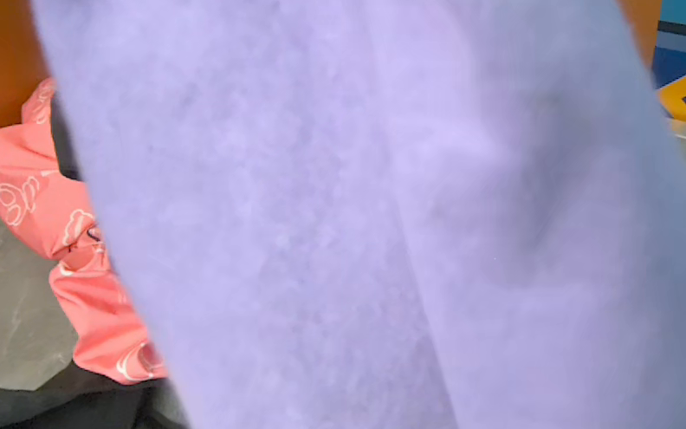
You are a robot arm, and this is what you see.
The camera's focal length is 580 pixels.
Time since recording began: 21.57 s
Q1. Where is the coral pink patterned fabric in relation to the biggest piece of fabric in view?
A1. The coral pink fabric is next to it, on its left side.

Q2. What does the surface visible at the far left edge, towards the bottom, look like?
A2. A smooth grey surface

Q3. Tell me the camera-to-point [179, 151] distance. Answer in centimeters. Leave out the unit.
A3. 7.1

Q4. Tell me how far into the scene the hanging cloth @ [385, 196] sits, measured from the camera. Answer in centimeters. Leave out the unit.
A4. 6.8

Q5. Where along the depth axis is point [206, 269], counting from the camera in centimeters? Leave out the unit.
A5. 7.6

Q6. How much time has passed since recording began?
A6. 21.57 s

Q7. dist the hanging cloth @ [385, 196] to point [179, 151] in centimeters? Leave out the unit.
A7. 2.4

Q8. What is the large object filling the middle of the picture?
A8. A light purple cloth

